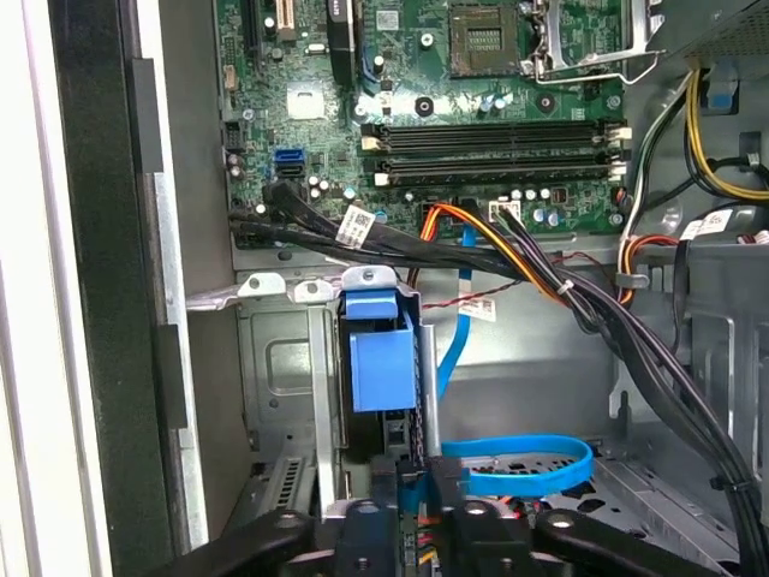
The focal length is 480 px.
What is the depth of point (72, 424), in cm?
31.2
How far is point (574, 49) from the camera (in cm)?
28.8
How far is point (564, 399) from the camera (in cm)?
32.6
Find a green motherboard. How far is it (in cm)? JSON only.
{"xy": [434, 63], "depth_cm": 28.7}
